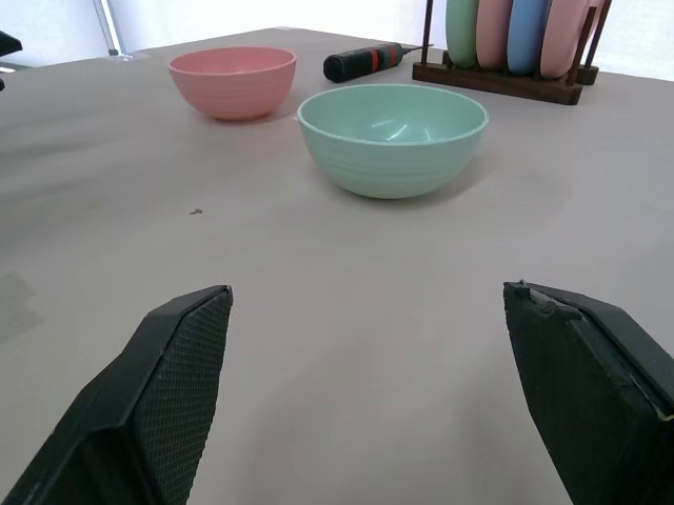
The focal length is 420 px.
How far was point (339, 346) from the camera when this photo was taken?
18.3cm

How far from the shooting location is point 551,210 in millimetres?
285

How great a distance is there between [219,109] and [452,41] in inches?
12.33

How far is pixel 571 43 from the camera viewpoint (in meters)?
0.457

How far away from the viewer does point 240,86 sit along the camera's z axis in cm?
38.5

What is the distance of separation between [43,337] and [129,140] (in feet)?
0.832

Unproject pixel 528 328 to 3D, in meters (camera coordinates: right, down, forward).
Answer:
(0.042, 0.016, 0.089)

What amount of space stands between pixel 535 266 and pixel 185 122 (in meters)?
0.362

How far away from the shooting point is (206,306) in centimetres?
8.6

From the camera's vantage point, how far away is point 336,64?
548 mm

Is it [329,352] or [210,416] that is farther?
[329,352]

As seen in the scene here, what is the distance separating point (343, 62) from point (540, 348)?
1.760ft

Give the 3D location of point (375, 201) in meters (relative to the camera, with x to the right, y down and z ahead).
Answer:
(0.031, -0.036, 0.294)

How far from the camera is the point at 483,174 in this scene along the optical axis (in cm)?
32.8

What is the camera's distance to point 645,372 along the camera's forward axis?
2.38 inches

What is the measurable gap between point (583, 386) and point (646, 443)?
0.47 inches

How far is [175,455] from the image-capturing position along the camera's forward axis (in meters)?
0.067

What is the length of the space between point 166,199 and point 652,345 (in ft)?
0.976

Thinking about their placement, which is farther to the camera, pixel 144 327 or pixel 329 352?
pixel 329 352

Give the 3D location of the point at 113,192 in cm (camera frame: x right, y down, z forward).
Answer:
(-16.6, -4.6, 31.4)

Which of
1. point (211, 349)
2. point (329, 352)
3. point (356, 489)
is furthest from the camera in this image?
point (329, 352)

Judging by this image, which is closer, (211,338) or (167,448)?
(167,448)

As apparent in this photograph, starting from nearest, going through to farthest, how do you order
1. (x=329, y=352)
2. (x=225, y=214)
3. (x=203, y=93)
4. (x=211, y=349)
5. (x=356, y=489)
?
(x=211, y=349) → (x=356, y=489) → (x=329, y=352) → (x=225, y=214) → (x=203, y=93)
